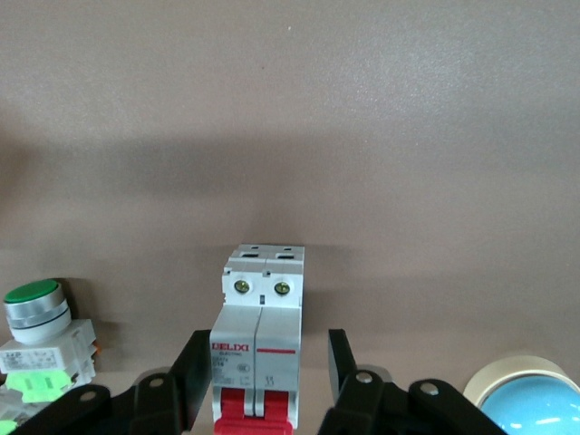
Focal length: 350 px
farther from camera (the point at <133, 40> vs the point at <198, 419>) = point at <198, 419>
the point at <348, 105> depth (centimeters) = 17
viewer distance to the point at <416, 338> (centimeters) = 21
